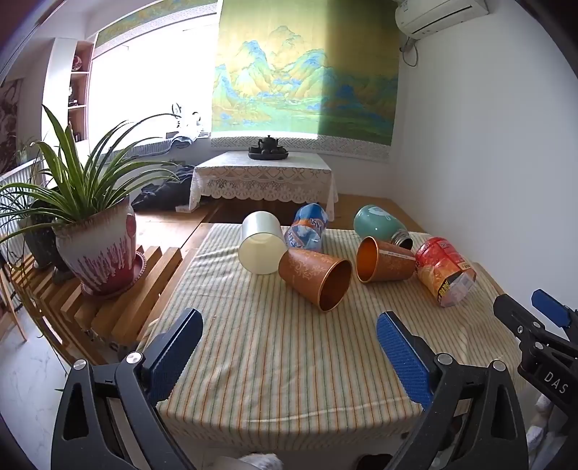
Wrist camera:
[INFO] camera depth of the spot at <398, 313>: 28.5 centimetres
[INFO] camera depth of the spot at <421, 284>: 34.3 centimetres
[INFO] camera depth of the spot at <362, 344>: 24.0 centimetres
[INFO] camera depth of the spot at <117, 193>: 29.3 centimetres
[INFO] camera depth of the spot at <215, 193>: 110.1 centimetres
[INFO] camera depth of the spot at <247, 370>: 20.3 centimetres
